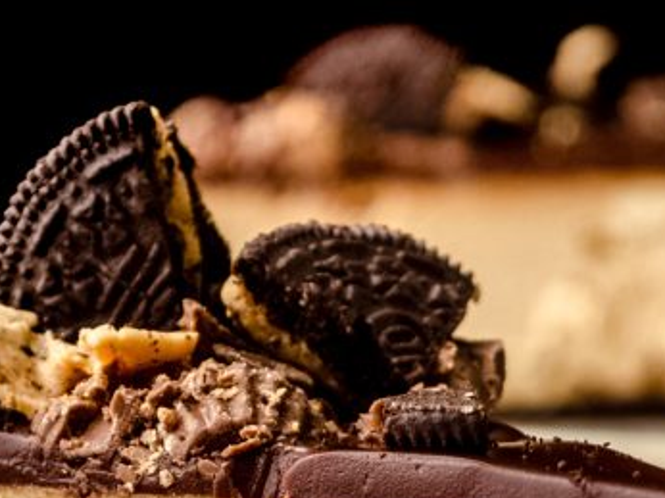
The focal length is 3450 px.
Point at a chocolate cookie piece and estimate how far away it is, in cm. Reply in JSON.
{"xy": [350, 304], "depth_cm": 42.5}
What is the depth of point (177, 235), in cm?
42.7
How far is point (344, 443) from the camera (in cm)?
40.4
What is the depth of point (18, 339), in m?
0.425
